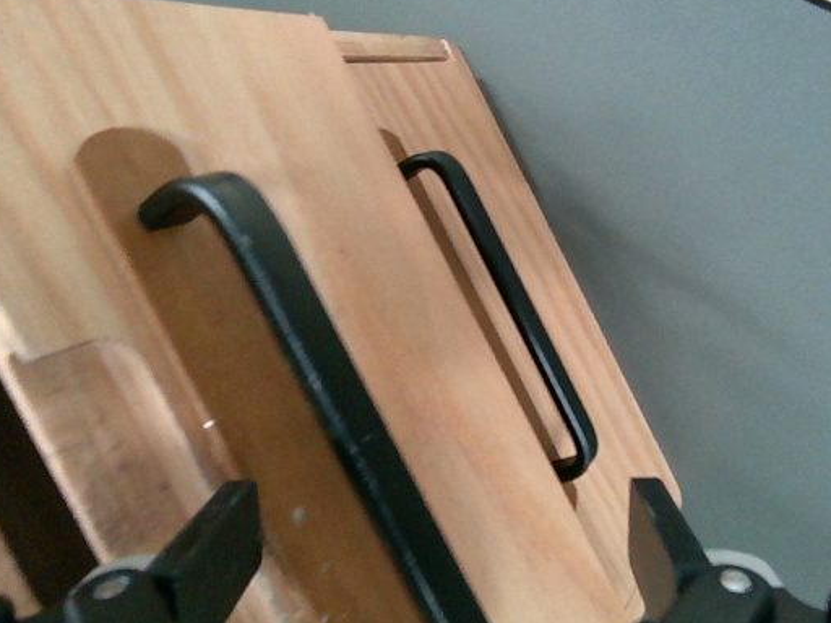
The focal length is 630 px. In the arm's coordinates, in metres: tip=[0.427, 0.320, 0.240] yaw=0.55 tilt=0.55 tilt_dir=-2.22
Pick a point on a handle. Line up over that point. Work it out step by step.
Handle: at (223, 197)
Going straight down, the gripper lands at: (439, 489)
Gap right in the image ≈ -0.041 m
Gap up in the image ≈ 0.073 m
Image right, in the arm's axes = (cos(yaw), sin(yaw)) = (cos(0.55), sin(0.55)) = (0.853, 0.523)
Image up, in the arm's axes = (-sin(yaw), cos(yaw)) = (-0.523, 0.853)
Move = gap right × image right + gap up × image up = -0.041 × (0.853, 0.523) + 0.073 × (-0.523, 0.853) = (-0.073, 0.041) m
Target = tip + move = (0.427, 0.320) + (-0.073, 0.041) = (0.354, 0.361) m
Distance to move = √((-0.073)² + 0.041²) = 0.084 m
Already lined up (within 0.02 m)? 0.084 ≥ 0.02, so no
